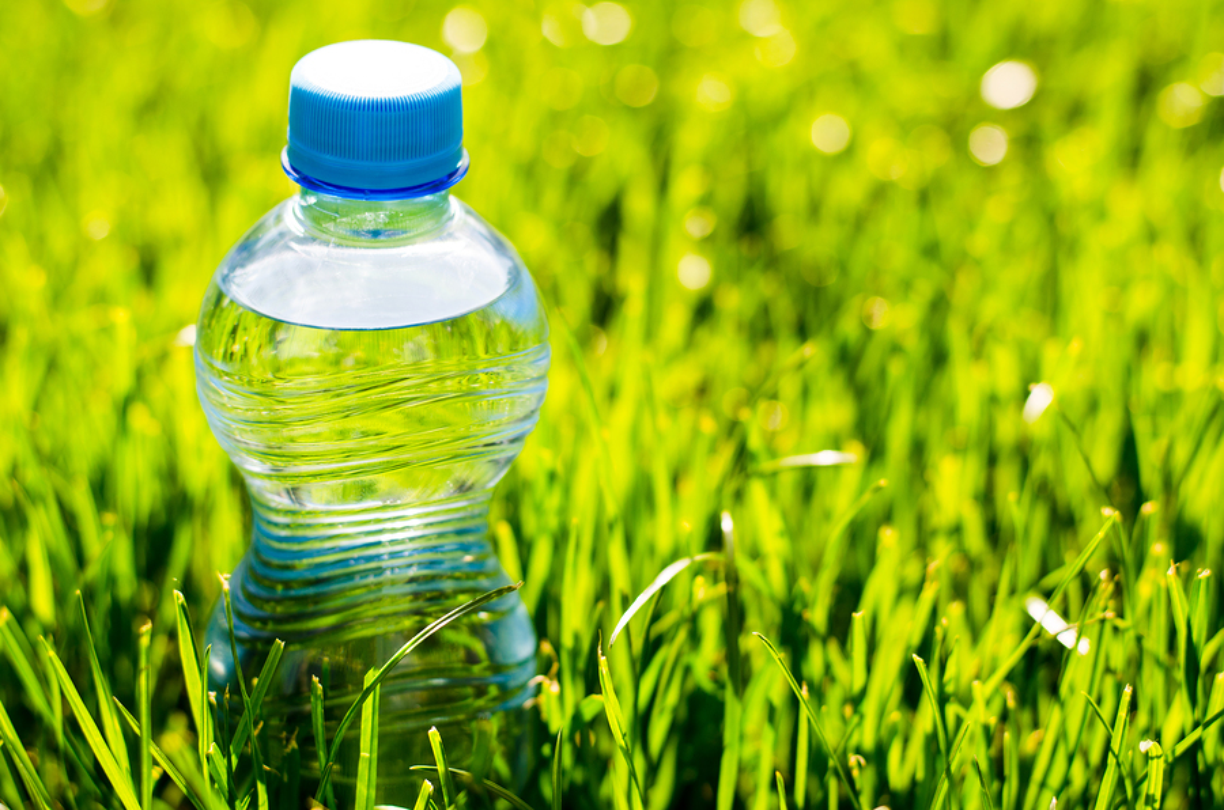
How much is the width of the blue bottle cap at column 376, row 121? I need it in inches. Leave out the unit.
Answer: 1.2
